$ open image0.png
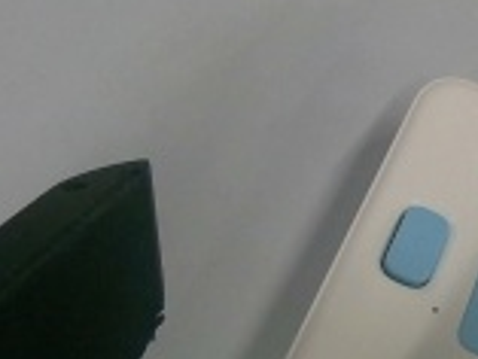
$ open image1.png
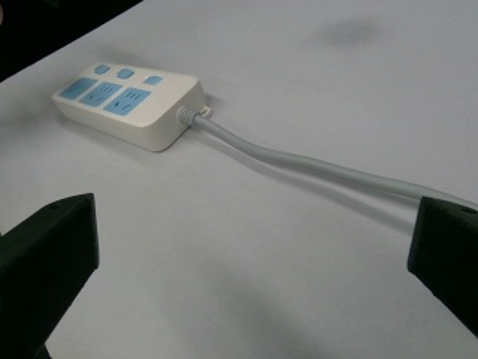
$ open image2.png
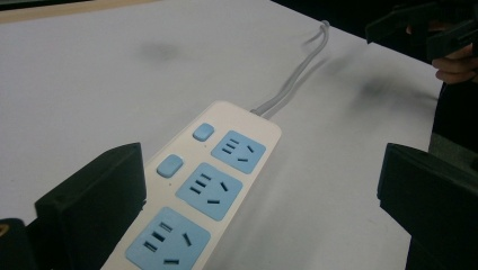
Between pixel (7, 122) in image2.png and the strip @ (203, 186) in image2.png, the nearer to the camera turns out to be the strip @ (203, 186) in image2.png.
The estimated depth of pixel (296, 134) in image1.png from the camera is 9.3 in.
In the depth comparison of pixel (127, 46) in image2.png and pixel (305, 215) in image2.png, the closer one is pixel (305, 215) in image2.png.
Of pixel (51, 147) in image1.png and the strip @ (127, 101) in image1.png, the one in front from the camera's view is the strip @ (127, 101) in image1.png.
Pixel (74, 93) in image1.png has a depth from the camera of 12.2 in.
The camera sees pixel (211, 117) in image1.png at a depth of 11.0 in.
